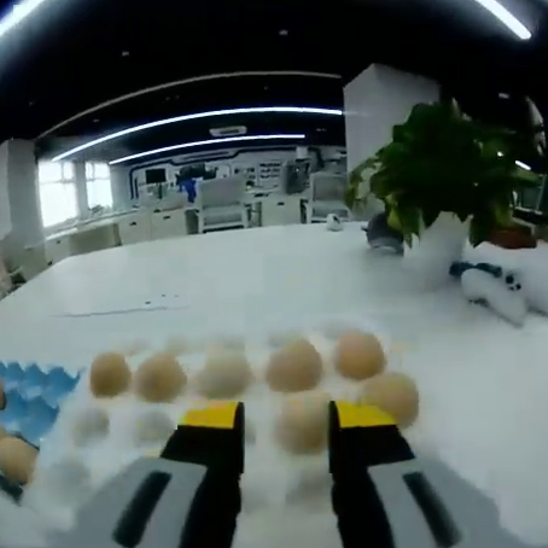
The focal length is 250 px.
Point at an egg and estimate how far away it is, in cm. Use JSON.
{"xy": [296, 366], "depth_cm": 17.6}
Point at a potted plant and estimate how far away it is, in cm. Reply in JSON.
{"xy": [446, 178], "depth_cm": 31.0}
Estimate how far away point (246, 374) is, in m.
0.176
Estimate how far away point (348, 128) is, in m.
3.138
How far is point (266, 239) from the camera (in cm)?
74.5
